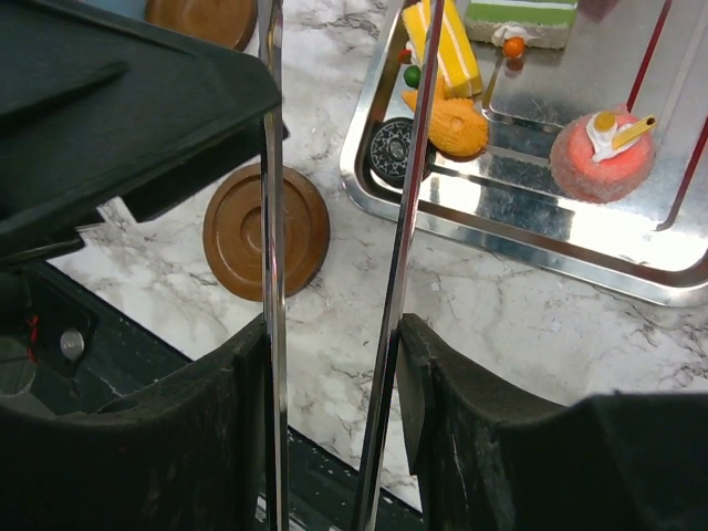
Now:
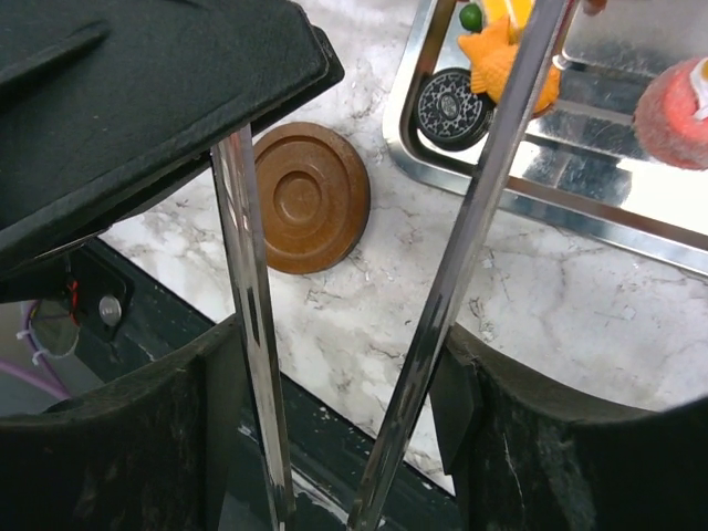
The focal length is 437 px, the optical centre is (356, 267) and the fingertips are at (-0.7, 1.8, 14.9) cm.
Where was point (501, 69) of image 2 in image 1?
[439, 119]
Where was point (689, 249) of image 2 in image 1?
[600, 268]
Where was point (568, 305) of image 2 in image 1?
[505, 321]
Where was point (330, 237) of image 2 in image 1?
[293, 266]
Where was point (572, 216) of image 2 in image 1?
[504, 242]
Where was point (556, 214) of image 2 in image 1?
[491, 241]
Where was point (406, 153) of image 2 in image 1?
[361, 190]
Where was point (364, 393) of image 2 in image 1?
[326, 413]
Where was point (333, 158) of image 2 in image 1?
[295, 195]
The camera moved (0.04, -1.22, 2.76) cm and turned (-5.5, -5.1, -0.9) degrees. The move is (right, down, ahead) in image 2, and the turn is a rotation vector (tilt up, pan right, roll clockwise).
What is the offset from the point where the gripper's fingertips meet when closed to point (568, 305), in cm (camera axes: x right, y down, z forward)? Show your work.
In image 1: (505, 321)
Lens distortion: small
Without the rotation = (505, 321) rotated by (5.5, 5.1, 0.9) degrees = (548, 283)
Shift in y = 283 − 305 = -22 px
Pixels from centre = 283 − 267 = 16 px
Depth = (focal length × move down − pixels from centre × move ahead) / shift = (437 × (-1.22) − 16 × 2.76) / (-22) = (-533.14 − 44.16) / (-22) = -577.3 / (-22) = 26.2 cm
Right of the camera = (x − centre x) × depth / focal length = (568 − 356) × 26.2 / 437 = 12.7 cm
Down from the camera = (y − centre y) × depth / focal length = (305 − 267) × 26.2 / 437 = 2.3 cm
Offset = (right, down, depth) − fingertips = (12.7, 2.3, 26.2) − (-0.7, 1.8, 14.9) = (13.4, 0.5, 11.3) cm
Is that point where the fingertips would close? no
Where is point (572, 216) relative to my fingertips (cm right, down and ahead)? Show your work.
In image 1: (504, 242)
Lens distortion: small
Without the rotation = (504, 242) rotated by (5.5, 5.1, 0.9) degrees = (551, 201)
Shift in x = 551 − 572 = -21 px
Pixels from centre = 551 − 356 = 195 px
Depth = (focal length × move right − pixels from centre × move ahead) / shift = (437 × 0.04 − 195 × 2.76) / (-21) = (17.48 − 538.2) / (-21) = -520.72 / (-21) = 24.8 cm
Right of the camera = (x − centre x) × depth / focal length = (572 − 356) × 24.8 / 437 = 12.3 cm
Down from the camera = (y − centre y) × depth / focal length = (216 − 267) × 24.8 / 437 = -2.9 cm
Offset = (right, down, depth) − fingertips = (12.3, -2.9, 24.8) − (-0.7, 1.8, 14.9) = (13.0, -4.7, 9.9) cm
Is that point where the fingertips would close? no
